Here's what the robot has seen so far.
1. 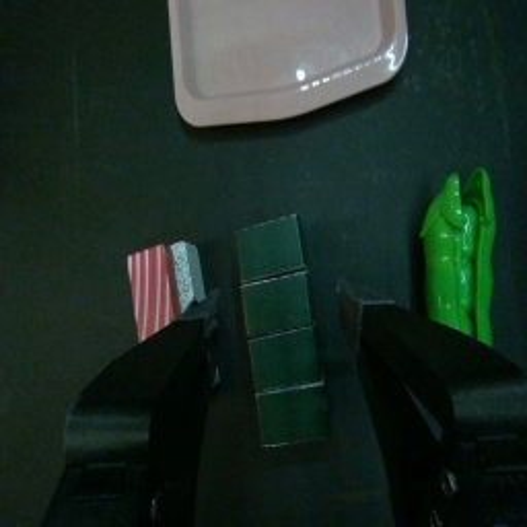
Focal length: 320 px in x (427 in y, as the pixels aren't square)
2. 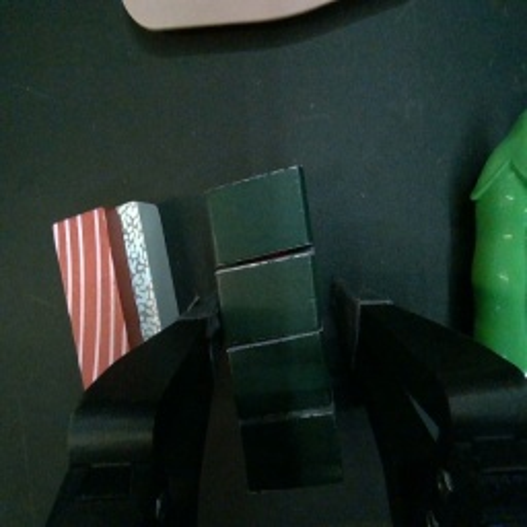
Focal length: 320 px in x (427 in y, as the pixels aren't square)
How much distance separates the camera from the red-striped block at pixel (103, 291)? Close to 5.5 in.
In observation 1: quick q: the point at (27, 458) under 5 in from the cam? no
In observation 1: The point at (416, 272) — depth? Its depth is about 7.9 in.
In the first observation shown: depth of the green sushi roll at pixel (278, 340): Maybe 7.1 in.
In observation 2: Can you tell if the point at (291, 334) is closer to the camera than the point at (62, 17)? yes
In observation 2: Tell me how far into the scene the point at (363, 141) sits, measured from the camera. The camera is 6.1 in from the point at (363, 141).
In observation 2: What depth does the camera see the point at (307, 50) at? 6.2 in.
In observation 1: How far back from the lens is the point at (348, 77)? Estimated at 8.5 in.
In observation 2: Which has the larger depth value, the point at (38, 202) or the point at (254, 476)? The farther one is the point at (38, 202).
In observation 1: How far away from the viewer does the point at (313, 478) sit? Around 7.9 in.
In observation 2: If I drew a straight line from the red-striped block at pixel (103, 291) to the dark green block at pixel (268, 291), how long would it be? The distance is about 2.8 in.
